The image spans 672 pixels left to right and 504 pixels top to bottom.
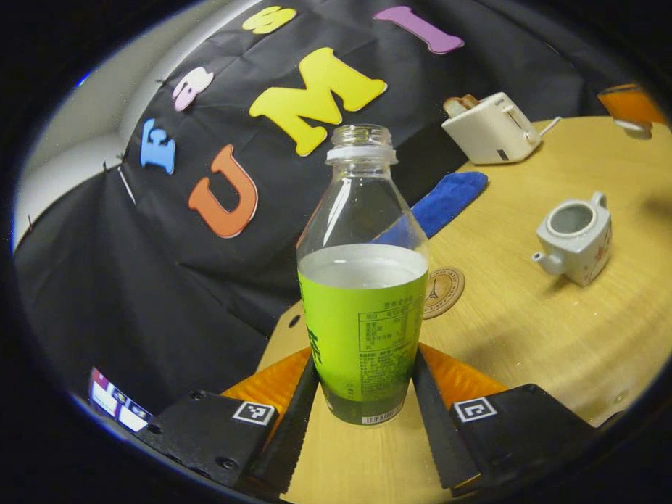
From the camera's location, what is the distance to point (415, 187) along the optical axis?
22.22 inches

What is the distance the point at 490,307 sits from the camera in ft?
0.610

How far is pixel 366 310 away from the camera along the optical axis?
0.086 meters

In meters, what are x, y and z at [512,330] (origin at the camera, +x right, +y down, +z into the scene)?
(0.149, 0.077, 0.145)

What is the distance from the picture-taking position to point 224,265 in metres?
0.758

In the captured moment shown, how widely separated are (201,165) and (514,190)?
87.6 cm

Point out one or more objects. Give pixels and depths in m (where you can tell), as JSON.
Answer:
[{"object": "open teapot", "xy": [573, 237]}, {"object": "uncapped water bottle", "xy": [362, 307]}, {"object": "table", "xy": [550, 328], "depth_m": 0.113}]

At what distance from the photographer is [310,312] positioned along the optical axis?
0.330 ft

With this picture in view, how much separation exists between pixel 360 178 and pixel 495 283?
207 mm

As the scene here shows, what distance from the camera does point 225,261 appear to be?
29.60 inches

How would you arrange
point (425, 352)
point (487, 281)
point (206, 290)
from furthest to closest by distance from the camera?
point (206, 290) → point (487, 281) → point (425, 352)

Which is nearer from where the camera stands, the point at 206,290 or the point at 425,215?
the point at 425,215

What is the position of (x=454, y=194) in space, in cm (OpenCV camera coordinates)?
(23.0, -13.0, 40.0)

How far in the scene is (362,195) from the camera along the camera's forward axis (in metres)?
0.092

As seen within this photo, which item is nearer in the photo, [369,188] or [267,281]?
[369,188]

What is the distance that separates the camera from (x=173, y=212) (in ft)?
2.356

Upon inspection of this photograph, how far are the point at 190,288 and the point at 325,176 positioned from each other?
27.03 inches

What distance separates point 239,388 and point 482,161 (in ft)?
1.889
